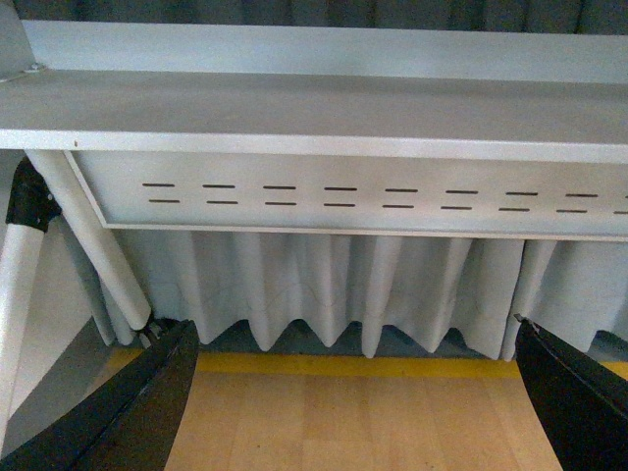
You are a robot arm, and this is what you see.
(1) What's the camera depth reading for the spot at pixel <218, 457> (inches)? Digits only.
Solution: 25.7
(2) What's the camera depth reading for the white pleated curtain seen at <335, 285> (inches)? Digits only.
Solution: 29.8
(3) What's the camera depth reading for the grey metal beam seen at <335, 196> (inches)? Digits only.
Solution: 21.2
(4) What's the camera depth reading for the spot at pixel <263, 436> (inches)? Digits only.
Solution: 27.1
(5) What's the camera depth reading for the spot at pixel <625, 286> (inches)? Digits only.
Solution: 28.3
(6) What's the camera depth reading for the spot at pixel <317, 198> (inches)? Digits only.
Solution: 21.3
